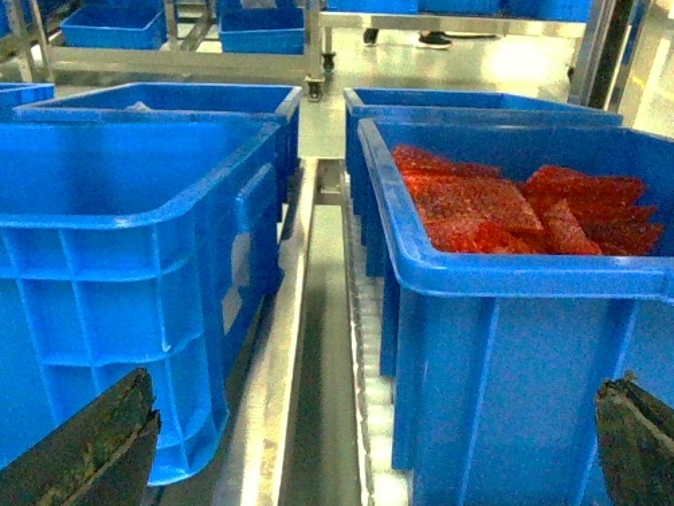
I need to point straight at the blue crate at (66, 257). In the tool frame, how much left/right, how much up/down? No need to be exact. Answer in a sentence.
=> It's 5 inches to the left and 2 inches down in the gripper's frame.
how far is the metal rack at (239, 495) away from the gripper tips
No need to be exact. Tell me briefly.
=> My estimate: 10 inches.
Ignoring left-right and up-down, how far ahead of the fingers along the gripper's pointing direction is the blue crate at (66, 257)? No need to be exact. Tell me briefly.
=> Something like 6 inches.
